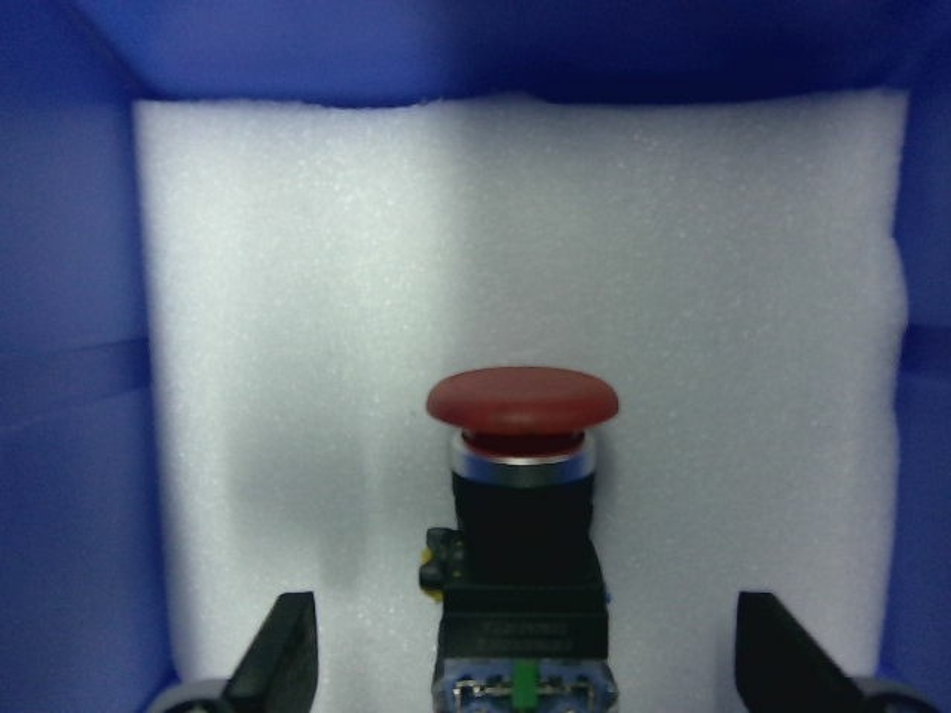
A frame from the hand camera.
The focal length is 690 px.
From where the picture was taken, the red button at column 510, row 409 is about 13 centimeters away.
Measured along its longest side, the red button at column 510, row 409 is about 4 centimeters.
